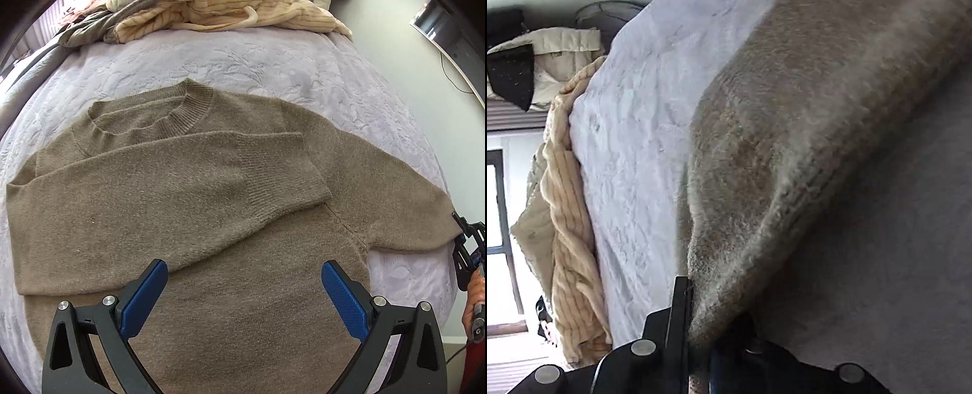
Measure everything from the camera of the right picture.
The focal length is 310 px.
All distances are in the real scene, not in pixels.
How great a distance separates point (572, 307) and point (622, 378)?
0.650 metres

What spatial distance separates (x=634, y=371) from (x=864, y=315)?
0.281ft

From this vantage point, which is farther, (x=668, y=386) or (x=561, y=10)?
(x=561, y=10)

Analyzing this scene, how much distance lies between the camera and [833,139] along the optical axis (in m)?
0.089

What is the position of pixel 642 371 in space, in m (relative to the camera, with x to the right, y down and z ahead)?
(-0.021, 0.044, 0.068)

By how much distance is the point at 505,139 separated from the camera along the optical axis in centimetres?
158.2

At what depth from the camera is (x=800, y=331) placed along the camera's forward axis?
0.415ft

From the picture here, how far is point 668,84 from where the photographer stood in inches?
9.05

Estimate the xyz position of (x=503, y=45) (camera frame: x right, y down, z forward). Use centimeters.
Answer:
(-107.6, -76.4, 108.9)

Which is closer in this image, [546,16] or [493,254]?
[546,16]

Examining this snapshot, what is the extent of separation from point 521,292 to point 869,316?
91.79 inches

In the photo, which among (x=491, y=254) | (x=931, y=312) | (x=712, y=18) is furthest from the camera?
(x=491, y=254)

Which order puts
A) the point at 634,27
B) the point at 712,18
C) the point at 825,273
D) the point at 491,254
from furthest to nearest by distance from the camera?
the point at 491,254 → the point at 634,27 → the point at 712,18 → the point at 825,273

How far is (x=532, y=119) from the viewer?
1479 mm

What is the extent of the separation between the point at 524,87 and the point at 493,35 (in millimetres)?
350

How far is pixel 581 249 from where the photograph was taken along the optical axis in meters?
0.586

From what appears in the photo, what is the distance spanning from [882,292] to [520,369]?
2.358 m

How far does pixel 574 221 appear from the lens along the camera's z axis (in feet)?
1.915

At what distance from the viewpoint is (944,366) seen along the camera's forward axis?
3.20 inches

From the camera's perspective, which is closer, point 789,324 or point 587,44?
point 789,324

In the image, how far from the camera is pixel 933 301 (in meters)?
0.087

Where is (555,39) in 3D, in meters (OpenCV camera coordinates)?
(-0.845, -0.803, 1.235)

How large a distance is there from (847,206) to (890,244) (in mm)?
23
